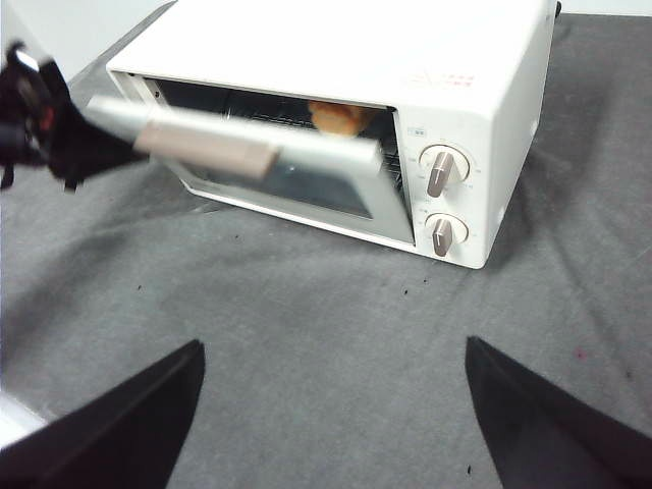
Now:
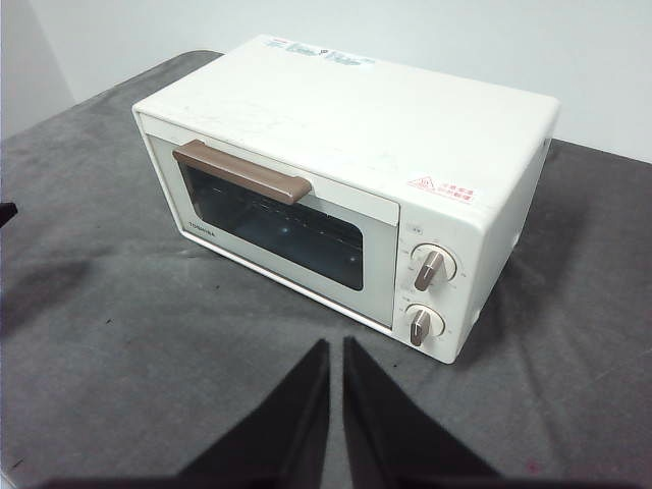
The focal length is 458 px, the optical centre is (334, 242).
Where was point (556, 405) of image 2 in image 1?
[598, 291]
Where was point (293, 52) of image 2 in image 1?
out of view
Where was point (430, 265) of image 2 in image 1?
[440, 167]
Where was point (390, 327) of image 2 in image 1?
[413, 243]
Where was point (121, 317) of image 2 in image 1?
[150, 281]
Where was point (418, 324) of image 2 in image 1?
[439, 233]
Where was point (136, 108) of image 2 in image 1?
[110, 67]
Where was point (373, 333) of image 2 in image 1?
[397, 253]
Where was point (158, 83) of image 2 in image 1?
hidden
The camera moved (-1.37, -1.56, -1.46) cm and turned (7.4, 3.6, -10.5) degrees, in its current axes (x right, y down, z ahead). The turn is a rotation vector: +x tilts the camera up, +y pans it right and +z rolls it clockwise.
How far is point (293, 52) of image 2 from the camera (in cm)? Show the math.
Match in image 1: out of view, so can't triangulate
Depth by eye ≈ 53.9 cm
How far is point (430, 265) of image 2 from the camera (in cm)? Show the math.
Match in image 1: (440, 167)
Lens distortion: small
Without the rotation = (440, 167) rotated by (-7.4, -3.6, 10.5) degrees = (416, 244)
Parallax in y = 244 - 265 = -21 px
Pixels from centre = 244 - 242 = 2 px
Depth = (focal length × move down - pixels from centre × move ahead) / parallax = (458 × (-1.56) - 2 × (-1.46)) / (-21) = (-714.48 - (-2.92)) / (-21) = -711.56 / (-21) = 33.9 cm
